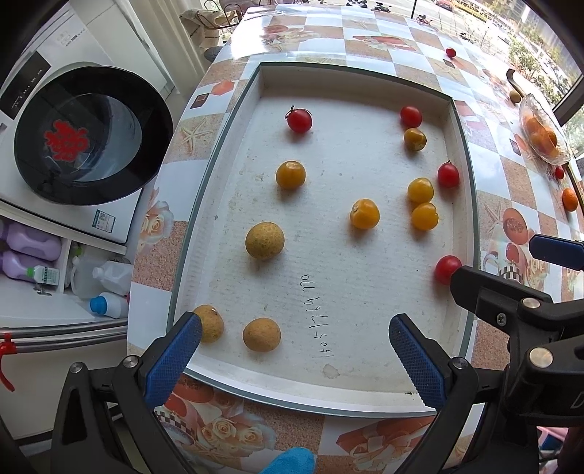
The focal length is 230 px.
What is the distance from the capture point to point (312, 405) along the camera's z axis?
0.122 m

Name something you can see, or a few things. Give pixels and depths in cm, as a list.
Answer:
- shallow white rectangular tray (460, 154): 15.3 cm

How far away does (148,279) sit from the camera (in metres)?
0.179

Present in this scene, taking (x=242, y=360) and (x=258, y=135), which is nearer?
(x=242, y=360)

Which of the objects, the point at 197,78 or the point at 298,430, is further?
the point at 197,78

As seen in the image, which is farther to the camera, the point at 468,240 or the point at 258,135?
the point at 258,135

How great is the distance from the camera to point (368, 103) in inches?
7.53

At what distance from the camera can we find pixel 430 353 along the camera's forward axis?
6.8 cm

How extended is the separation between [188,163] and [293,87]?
0.139 metres

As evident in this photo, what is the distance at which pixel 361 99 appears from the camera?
193 millimetres

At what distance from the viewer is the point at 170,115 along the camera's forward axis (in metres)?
0.393

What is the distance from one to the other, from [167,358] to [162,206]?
16.8 cm

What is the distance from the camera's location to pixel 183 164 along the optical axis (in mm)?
198

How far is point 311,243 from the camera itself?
168mm

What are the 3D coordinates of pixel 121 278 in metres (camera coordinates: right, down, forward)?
(-0.574, 0.095, 0.584)

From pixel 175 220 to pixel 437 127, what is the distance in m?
0.285

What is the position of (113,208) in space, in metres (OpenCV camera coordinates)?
(-0.703, -0.161, 0.656)

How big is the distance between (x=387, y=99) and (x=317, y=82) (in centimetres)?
7.7
